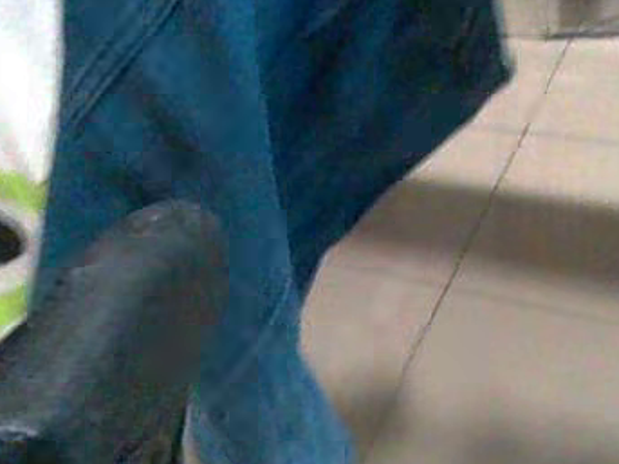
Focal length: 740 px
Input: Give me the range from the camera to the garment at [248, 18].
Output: Roughly 9.8 inches.
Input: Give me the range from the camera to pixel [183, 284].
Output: Roughly 3.4 inches.
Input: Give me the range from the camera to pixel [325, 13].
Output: Roughly 11.9 inches.
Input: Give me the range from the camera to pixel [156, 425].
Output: Roughly 3.1 inches.
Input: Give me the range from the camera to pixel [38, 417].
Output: Roughly 2.5 inches.
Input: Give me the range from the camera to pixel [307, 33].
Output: Roughly 12.0 inches.
